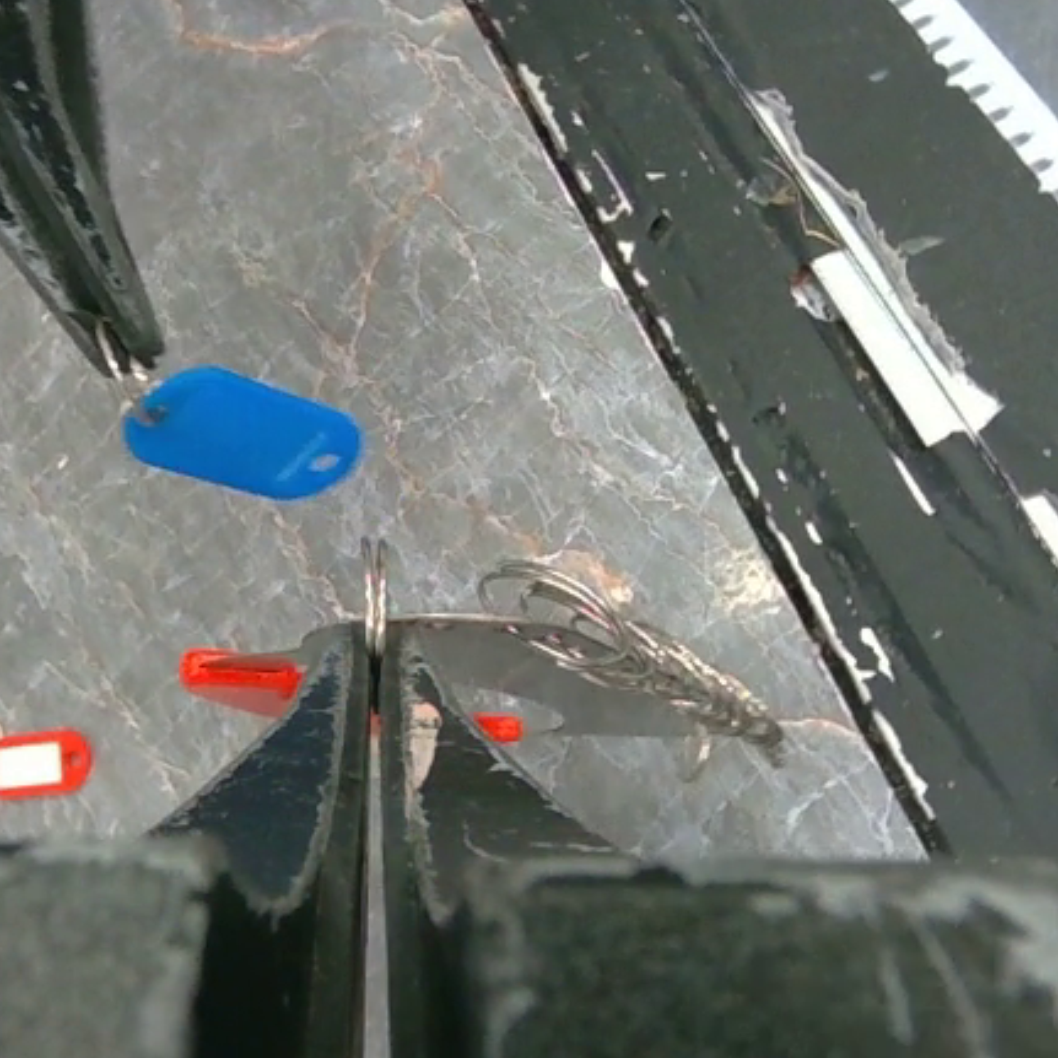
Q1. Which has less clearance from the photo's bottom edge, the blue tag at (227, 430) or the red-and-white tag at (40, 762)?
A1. The red-and-white tag

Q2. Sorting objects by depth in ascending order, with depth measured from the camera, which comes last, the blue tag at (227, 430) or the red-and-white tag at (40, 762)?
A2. The red-and-white tag

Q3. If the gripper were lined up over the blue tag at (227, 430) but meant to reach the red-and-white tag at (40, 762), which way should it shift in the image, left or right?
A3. Left

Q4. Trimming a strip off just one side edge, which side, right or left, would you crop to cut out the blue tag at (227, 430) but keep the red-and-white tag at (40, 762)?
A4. Right

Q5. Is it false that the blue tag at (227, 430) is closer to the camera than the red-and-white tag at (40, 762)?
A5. No

